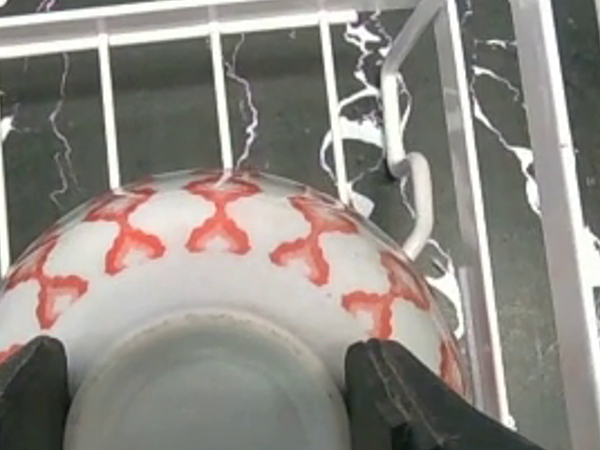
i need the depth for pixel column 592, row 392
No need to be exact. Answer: Somewhere near 0.14 m.
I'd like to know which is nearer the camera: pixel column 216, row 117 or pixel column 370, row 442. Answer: Pixel column 370, row 442, it seems.
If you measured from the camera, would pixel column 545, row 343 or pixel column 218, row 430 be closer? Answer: Pixel column 218, row 430 is nearer.
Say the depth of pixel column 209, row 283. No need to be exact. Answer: Looks like 0.15 m.
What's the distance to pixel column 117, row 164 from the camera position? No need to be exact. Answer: It's roughly 0.25 m from the lens.
